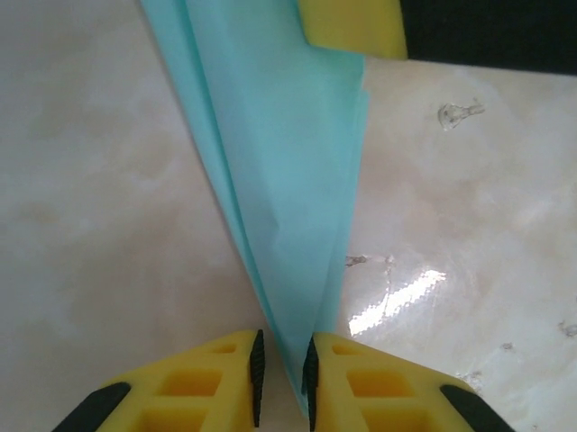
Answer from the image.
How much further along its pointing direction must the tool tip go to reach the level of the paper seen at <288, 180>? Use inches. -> ~0.7 in
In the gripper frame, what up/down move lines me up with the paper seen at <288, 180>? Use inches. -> Up 1.6 in
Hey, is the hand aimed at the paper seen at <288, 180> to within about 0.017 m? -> No
